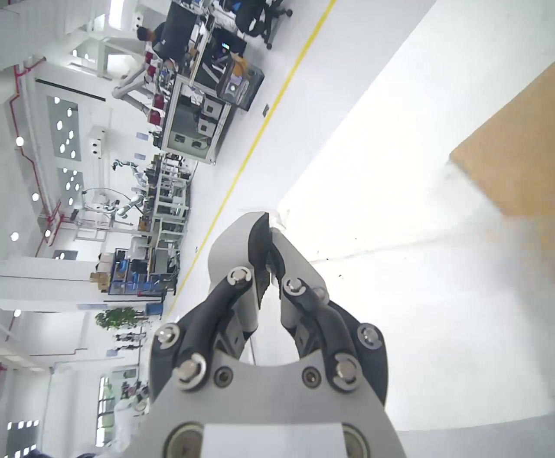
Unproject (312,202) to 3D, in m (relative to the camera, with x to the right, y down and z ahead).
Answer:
(0.115, -0.079, 0.566)

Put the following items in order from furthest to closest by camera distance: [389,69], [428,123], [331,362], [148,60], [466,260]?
[148,60]
[389,69]
[428,123]
[466,260]
[331,362]

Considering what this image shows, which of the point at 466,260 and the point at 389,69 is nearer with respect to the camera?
the point at 466,260

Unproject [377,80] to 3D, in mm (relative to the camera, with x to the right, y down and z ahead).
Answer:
(233, -332, 434)

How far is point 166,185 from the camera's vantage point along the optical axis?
5.024 meters

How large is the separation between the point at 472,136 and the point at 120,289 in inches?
259.51

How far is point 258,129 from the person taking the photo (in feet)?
7.690

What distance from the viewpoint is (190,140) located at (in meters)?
3.287

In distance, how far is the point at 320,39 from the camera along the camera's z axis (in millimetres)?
1627

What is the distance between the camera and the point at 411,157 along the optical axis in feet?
1.187

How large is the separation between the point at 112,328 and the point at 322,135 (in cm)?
728.6

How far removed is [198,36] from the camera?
8.587ft

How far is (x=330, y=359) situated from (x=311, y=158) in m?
1.611

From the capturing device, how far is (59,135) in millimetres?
5224

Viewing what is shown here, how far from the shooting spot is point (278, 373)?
0.061 m

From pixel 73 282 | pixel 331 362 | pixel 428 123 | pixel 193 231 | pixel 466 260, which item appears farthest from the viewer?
pixel 73 282

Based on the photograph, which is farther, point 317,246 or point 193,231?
point 193,231

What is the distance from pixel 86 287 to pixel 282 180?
615.0cm

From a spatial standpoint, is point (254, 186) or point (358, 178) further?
point (254, 186)

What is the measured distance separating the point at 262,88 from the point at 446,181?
105.78 inches

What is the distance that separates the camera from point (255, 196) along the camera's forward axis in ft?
7.249

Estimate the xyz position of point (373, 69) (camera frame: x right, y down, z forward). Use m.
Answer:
(0.611, -0.960, 1.171)

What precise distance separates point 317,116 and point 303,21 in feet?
3.870
